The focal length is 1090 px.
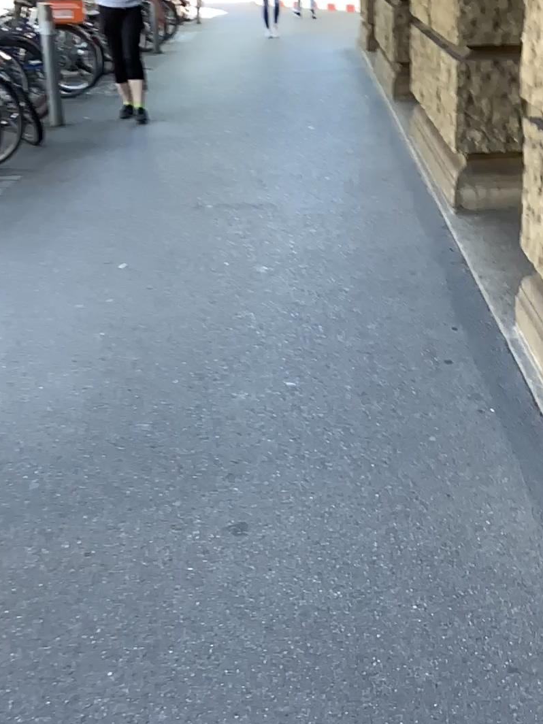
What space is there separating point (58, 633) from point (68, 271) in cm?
266

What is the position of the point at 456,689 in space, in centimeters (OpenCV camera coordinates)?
(35, 62, 206)

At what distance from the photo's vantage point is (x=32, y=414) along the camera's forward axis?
340cm

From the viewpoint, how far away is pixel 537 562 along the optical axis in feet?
7.97

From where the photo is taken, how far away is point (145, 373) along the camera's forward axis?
3645 millimetres

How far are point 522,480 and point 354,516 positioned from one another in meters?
0.45

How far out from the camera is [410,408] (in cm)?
323

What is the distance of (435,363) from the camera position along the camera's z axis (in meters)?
3.54

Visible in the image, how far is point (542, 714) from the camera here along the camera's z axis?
6.48 feet

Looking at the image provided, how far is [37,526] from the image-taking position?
9.03 feet

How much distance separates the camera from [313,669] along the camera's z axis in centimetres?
216

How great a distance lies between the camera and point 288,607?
2.36 metres

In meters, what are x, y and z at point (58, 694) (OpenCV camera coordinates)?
(-0.41, 0.64, 2.16)

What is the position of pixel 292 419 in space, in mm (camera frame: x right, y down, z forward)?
(64, 168, 3230)
